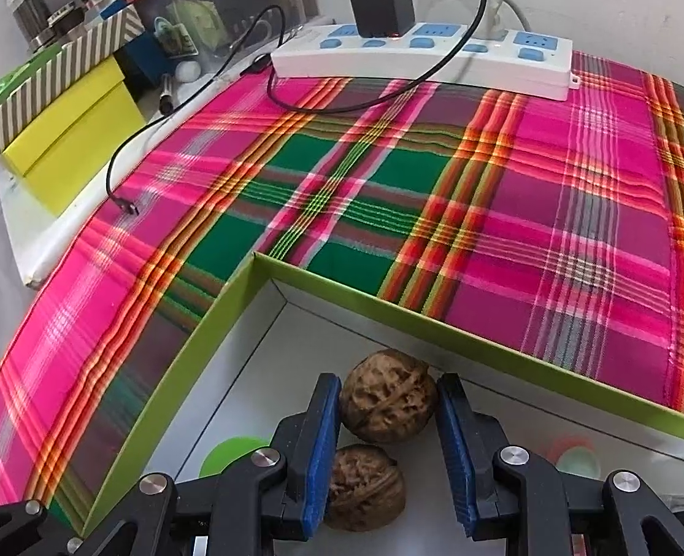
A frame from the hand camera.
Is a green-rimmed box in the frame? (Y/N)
Y.

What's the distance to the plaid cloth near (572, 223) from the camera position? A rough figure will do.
Its depth is about 15 cm.

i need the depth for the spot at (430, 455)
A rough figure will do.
Looks like 11 cm.

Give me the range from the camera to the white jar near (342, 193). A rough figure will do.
I can't find the white jar in this picture.

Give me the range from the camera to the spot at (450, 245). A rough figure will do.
Its depth is about 16 cm.

